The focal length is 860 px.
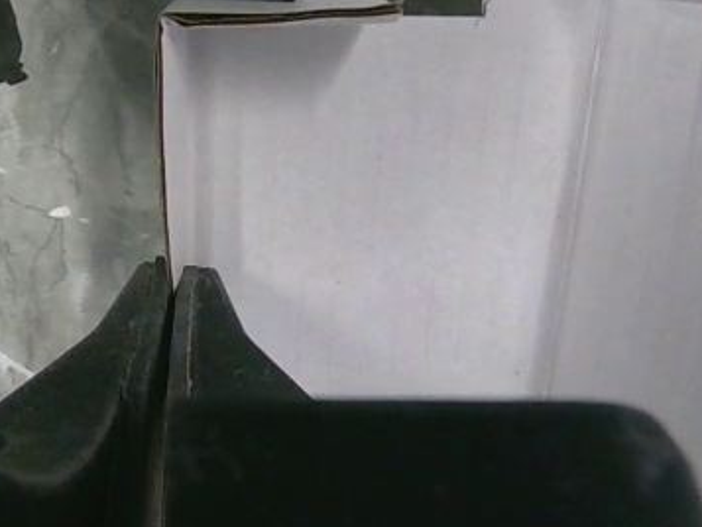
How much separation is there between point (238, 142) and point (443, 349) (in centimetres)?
5.9

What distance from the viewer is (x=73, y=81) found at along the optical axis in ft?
0.569

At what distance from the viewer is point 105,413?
0.082m

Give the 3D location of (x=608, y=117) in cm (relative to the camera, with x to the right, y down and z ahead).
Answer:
(4.4, -2.6, 15.4)

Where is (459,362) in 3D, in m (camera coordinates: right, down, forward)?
(0.020, 0.019, 0.174)

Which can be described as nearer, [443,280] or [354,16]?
[354,16]

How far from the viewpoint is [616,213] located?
156mm

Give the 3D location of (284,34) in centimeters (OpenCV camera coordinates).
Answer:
(-1.1, -3.8, 13.9)

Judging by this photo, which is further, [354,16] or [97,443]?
[354,16]

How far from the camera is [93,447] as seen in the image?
2.75 inches

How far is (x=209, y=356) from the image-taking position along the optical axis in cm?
10.1

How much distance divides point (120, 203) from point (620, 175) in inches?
3.89

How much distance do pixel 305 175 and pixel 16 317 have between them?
80 mm

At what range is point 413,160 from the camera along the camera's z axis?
0.503 ft

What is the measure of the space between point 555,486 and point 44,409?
61 mm

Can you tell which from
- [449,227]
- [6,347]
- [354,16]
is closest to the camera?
[354,16]

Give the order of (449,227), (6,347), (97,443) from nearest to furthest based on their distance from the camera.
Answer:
(97,443) → (449,227) → (6,347)

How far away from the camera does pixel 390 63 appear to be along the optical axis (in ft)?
0.476

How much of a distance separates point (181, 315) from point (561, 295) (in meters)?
0.083

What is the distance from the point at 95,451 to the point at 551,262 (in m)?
0.116

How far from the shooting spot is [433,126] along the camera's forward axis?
0.152 m

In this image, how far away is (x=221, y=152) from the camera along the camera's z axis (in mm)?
144

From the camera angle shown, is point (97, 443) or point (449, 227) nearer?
point (97, 443)
